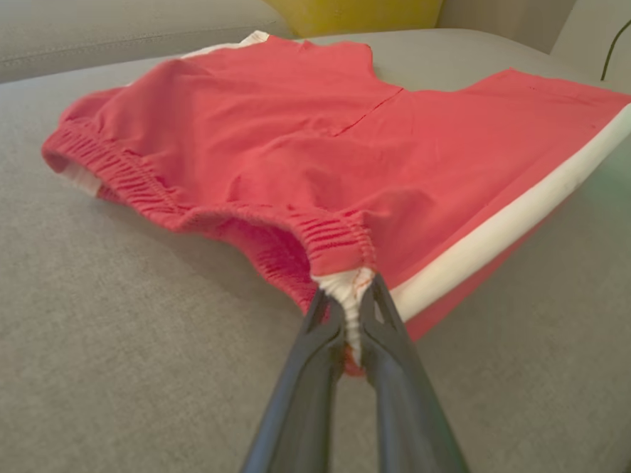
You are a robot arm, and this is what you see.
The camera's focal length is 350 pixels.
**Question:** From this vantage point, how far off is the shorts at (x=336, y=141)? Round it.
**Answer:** About 21 cm

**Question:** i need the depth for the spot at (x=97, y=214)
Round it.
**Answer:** About 19 cm

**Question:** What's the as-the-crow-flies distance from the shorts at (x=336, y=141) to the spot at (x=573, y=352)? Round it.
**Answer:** About 18 cm

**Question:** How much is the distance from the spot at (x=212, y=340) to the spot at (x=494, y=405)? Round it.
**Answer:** About 13 cm

